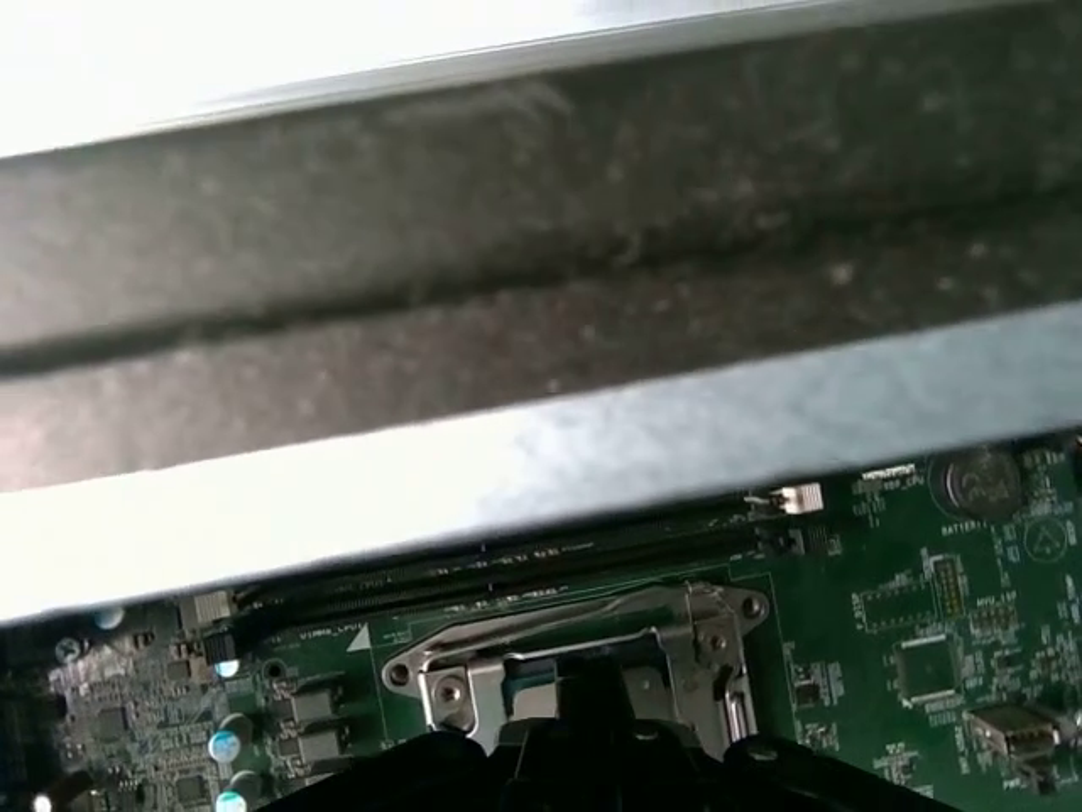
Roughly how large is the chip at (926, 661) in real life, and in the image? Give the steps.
Real size ≈ 1.7 cm
Endpoints: (922, 638), (933, 699)
Size in the image = √((933 − 922)² + (699 − 638)²) = 62 px
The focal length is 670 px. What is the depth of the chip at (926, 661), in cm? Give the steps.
Distance = focal length × real size / size in the image = 670 × 1.7 / 62 = 18.4 cm
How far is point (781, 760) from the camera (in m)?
0.094
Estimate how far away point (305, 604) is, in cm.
17.2
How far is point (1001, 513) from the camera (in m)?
0.175
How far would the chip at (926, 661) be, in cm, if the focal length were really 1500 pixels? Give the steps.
Distance = focal length × real size / size in the image = 1500 × 1.7 / 62 = 41.1 cm
